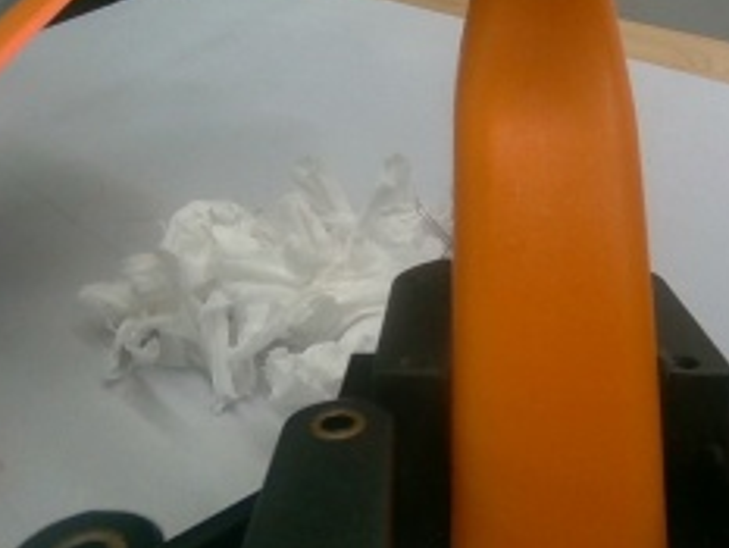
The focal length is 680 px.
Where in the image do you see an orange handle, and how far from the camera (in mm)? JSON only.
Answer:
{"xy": [558, 292], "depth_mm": 72}

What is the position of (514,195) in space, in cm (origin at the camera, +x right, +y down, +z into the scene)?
(1.7, -0.9, 7.7)

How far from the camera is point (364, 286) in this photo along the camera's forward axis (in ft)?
0.813

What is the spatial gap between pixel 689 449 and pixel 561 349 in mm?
21

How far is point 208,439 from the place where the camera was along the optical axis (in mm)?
245

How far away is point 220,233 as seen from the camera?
267 millimetres

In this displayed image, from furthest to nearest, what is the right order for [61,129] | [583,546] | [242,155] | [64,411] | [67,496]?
[61,129] → [242,155] → [64,411] → [67,496] → [583,546]

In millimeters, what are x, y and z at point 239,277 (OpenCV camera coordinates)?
(-44, 1, 256)

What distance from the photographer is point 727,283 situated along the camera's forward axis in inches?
10.11

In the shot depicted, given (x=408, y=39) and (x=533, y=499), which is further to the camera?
(x=408, y=39)

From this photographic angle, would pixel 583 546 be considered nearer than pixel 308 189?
Yes

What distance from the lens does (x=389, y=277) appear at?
0.252 m

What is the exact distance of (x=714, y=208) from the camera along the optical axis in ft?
0.960

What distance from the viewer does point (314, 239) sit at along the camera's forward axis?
259mm

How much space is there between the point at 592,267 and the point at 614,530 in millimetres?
27

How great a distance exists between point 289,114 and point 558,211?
357mm

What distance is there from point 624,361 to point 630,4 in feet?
6.056

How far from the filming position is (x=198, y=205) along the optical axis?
0.273 meters
